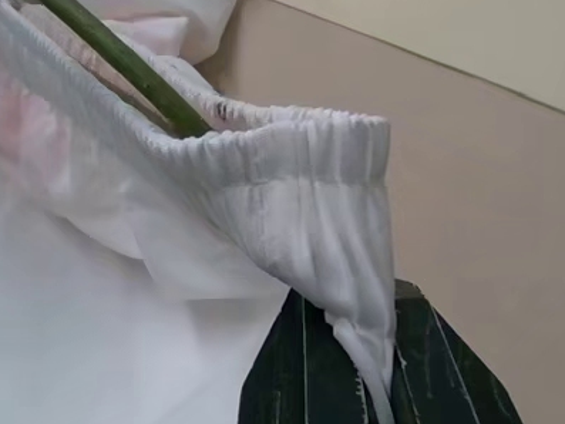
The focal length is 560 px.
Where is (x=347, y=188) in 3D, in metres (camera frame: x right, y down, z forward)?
(0.009, -0.003, 0.073)

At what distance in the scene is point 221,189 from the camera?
8.0 centimetres

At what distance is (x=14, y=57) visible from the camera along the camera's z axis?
0.461ft

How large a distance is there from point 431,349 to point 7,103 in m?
0.21

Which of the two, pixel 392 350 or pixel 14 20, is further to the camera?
pixel 14 20

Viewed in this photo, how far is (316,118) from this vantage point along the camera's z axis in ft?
0.24

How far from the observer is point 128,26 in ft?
0.84

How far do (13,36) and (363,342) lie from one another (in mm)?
114

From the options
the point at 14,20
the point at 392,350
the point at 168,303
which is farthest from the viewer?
the point at 168,303

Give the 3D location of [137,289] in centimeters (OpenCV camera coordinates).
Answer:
(-5.4, 2.9, 21.1)

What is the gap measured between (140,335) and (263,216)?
0.14m

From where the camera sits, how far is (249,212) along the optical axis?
7.8 centimetres

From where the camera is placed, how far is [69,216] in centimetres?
22.1

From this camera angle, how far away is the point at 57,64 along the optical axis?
117 mm

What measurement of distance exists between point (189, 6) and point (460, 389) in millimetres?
247

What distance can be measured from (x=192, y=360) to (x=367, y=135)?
0.14 m

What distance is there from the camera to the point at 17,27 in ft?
0.43

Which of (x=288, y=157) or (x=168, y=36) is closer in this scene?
(x=288, y=157)

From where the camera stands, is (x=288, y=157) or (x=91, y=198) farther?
(x=91, y=198)

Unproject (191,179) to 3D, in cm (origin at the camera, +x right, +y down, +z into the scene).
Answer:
(-1.3, -0.5, 8.3)

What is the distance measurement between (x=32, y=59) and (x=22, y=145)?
0.11 m

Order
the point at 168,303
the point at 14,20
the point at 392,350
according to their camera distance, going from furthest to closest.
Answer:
the point at 168,303 → the point at 14,20 → the point at 392,350

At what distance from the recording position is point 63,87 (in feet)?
0.40
